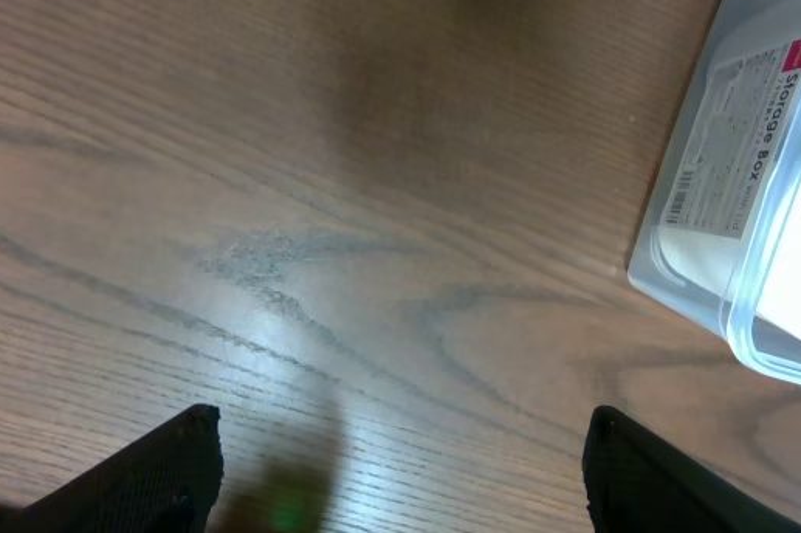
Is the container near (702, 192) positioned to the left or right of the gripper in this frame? right
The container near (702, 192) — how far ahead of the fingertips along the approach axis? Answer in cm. 13.5
